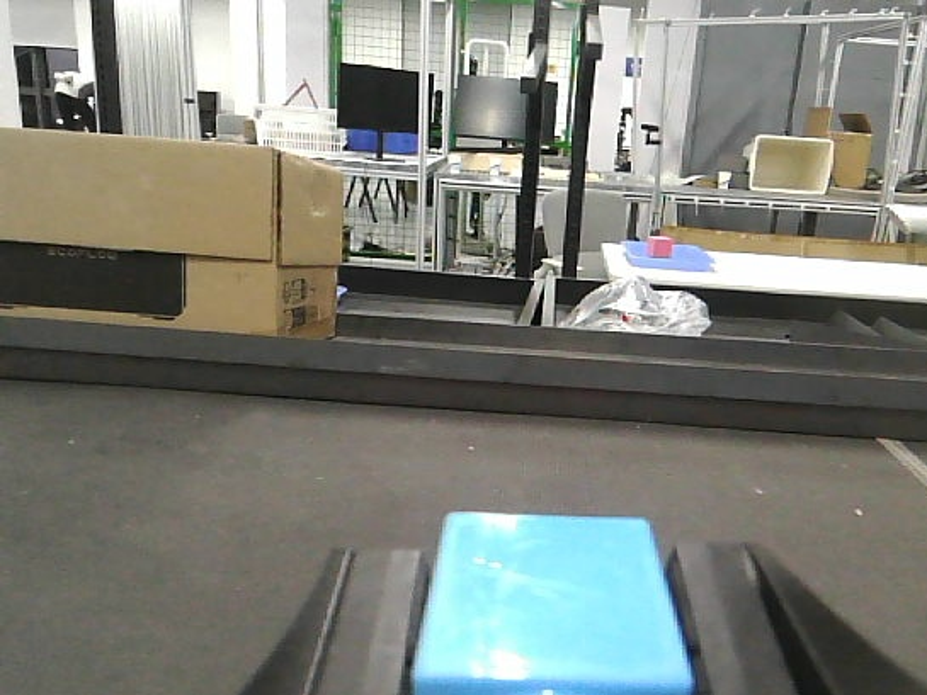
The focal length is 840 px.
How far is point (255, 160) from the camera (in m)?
0.962
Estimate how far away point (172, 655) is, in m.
0.558
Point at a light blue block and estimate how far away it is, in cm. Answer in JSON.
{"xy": [548, 631], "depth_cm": 8.9}
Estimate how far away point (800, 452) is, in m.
0.959
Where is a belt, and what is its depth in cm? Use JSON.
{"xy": [206, 493], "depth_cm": 77.4}
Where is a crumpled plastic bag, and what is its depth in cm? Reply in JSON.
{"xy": [633, 306], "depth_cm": 171.4}
